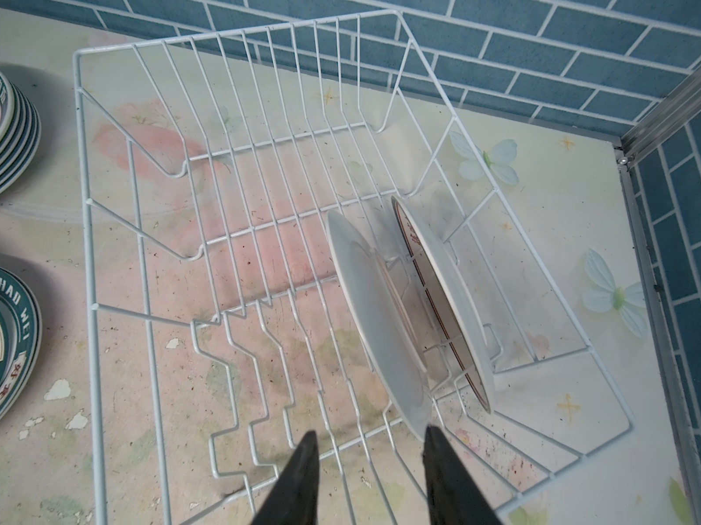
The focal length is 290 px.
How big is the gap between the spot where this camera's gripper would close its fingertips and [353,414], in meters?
0.218

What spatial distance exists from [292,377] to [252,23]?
0.481m

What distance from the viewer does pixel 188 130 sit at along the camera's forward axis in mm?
421

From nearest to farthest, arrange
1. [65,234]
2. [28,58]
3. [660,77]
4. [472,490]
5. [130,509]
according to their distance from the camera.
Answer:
[472,490]
[130,509]
[65,234]
[660,77]
[28,58]

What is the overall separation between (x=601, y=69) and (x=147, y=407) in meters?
0.686

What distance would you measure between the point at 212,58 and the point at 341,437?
1.733 ft

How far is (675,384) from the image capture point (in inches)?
13.84

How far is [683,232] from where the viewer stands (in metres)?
0.393

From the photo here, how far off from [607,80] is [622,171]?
0.130 metres

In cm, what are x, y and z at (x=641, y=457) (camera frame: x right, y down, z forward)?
(30.7, 19.2, 28.3)

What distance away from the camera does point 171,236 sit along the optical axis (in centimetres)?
35.9

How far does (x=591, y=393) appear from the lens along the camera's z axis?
1.006 ft

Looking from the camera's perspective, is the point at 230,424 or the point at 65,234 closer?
the point at 230,424

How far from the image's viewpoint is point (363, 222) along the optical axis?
37.6 centimetres

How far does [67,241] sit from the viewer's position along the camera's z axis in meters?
0.351

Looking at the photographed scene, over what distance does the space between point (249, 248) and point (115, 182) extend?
185 mm

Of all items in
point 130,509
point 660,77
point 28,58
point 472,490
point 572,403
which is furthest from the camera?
point 28,58

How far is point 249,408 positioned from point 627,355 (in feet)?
1.403

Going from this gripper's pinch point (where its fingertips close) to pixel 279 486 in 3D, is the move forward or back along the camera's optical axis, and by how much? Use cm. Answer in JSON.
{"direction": "back", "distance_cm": 2.2}

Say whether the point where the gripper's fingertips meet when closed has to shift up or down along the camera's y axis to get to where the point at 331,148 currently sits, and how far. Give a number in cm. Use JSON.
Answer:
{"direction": "up", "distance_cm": 20.1}

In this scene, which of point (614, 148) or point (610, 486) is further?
point (614, 148)

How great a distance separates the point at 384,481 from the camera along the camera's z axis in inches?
10.62

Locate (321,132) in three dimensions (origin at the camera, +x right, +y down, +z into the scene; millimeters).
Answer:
(-38, -171, 431)

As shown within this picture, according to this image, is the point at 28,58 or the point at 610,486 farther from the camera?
the point at 28,58

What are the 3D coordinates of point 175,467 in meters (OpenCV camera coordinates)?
(-0.156, 0.173, 0.270)

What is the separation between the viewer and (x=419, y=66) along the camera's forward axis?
466 mm

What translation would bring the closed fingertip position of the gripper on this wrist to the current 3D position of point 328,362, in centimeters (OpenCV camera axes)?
(-2.6, 4.5, 21.8)
